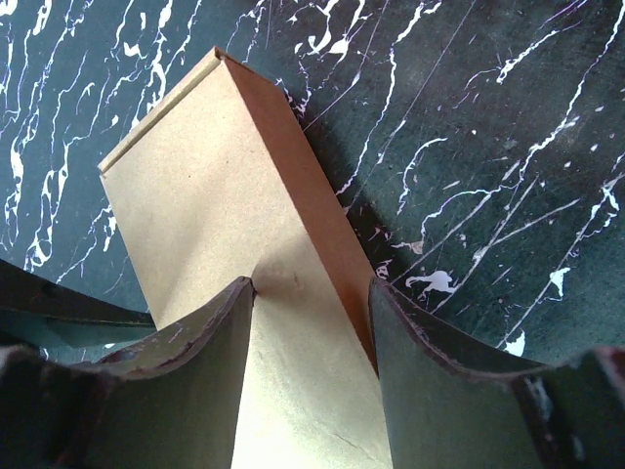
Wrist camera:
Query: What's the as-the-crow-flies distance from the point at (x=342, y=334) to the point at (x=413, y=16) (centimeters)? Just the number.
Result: 14.8
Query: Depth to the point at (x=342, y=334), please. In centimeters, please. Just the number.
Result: 13.7
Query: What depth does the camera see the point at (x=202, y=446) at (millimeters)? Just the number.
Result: 82
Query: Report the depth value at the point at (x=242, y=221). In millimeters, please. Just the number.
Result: 155
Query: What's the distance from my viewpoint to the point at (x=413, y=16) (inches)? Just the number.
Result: 6.9
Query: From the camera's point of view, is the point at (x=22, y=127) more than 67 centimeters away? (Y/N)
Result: N
